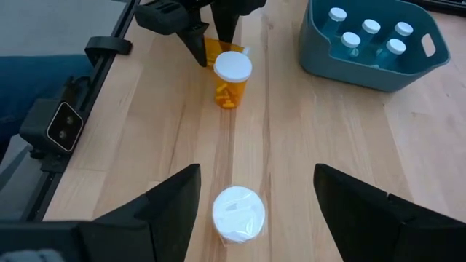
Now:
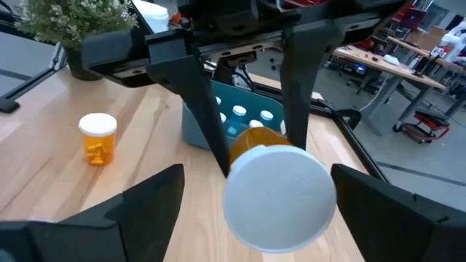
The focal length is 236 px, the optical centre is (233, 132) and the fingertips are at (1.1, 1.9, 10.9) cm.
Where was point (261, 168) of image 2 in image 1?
out of view
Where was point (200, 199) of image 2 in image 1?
[338, 139]
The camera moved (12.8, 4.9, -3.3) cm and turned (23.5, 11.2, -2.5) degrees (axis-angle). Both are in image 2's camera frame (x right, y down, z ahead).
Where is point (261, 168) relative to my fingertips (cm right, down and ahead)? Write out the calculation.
Match in image 1: out of view, so can't triangulate
Depth by eye: about 8.9 cm
Right of the camera = (x - centre x) * depth / focal length = (261 - 233) * 8.9 / 236 = 1.1 cm
Down from the camera = (y - centre y) * depth / focal length = (168 - 132) * 8.9 / 236 = 1.4 cm
From the fingertips = (right, down, depth) - fingertips = (1.1, 1.4, 8.9) - (1.1, 1.9, 10.9) = (0.0, -0.5, -2.0) cm
Would the fingertips close on that exact spot? maybe
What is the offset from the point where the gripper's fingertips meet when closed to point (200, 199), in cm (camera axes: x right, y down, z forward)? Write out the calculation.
Match in image 1: (338, 139)
Lens distortion: small
With the camera's turn undone = (338, 139) rotated by (-23.5, -11.2, 2.5) degrees = (291, 243)
Parallax in x = 291 - 200 = 91 px
Pixels from centre = 291 - 233 = 58 px
Depth = (focal length * move right - pixels from centre * move ahead) / parallax = (236 * 12.8 - 58 * (-3.3)) / 91 = (3020.8 - (-191.4)) / 91 = 3212.2 / 91 = 35.3 cm
Right of the camera: about -5.0 cm
Down from the camera: about 10.2 cm
From the fingertips = (right, down, depth) - fingertips = (-5.0, 10.2, 35.3) - (1.1, 1.9, 10.9) = (-6.1, 8.3, 24.4) cm
Would the fingertips close on that exact spot? no
